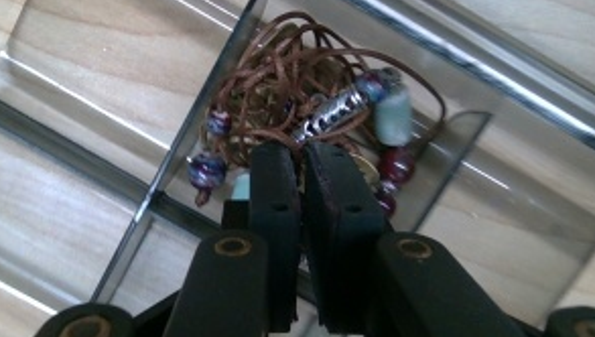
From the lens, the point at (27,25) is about 11.8 cm away.
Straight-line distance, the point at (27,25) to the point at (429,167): 12.1 cm.
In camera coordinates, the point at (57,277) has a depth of 13.2 cm.
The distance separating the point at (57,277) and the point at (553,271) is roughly 15.1 cm.
